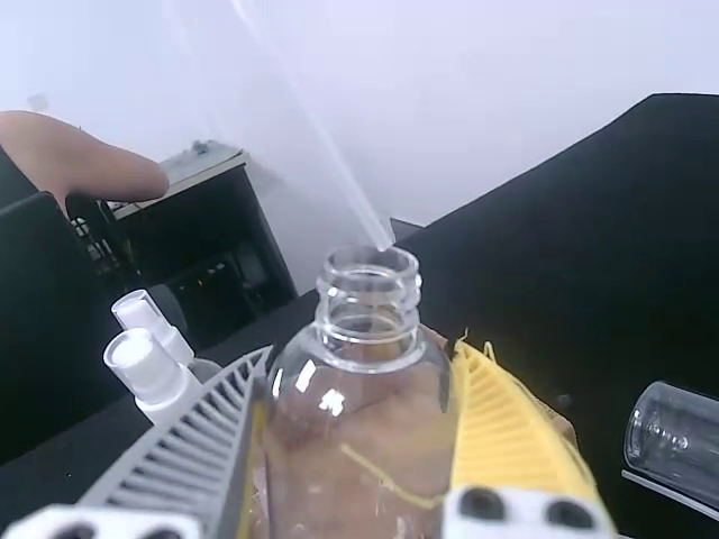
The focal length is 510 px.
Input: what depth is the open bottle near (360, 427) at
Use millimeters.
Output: Maybe 105 millimeters.
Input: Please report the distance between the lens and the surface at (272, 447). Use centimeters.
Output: 11 centimeters or so.
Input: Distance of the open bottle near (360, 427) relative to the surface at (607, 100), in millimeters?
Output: Just about 800 millimeters.
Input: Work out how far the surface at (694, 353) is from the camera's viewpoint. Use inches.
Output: Somewhere near 12 inches.
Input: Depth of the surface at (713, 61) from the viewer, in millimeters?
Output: The surface at (713, 61) sits about 631 millimeters away.
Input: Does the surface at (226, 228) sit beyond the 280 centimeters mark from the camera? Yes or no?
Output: No.
